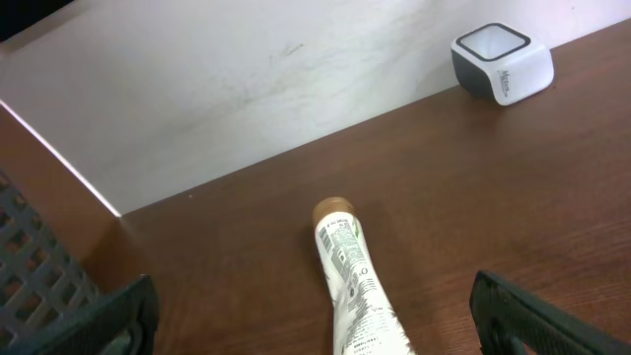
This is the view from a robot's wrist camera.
sideways alignment to the white tube near (369, 333) - 3.6 cm to the right.
the tan cap near (331, 205) left-right offset from the fingertips - 1.5 cm to the right.
fingertips to the tan cap near (331, 205) along approach axis - 21.6 cm.
forward fingertip travel left to the white tube near (369, 333) - 7.6 cm.
